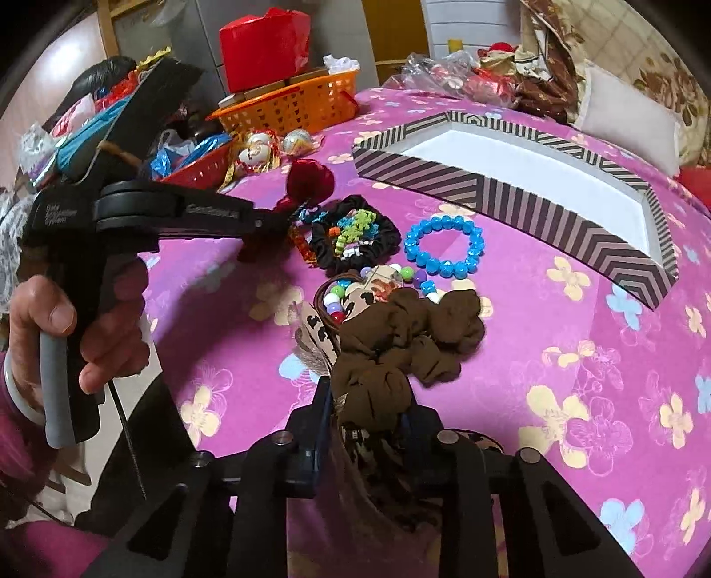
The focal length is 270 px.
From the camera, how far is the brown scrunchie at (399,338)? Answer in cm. around 11.9 centimetres
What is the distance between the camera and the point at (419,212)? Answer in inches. around 8.6 inches
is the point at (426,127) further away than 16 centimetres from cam yep
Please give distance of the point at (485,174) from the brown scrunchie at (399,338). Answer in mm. around 240 millimetres
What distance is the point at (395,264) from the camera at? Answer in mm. around 173 millimetres
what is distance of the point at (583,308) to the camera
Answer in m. around 0.134 metres
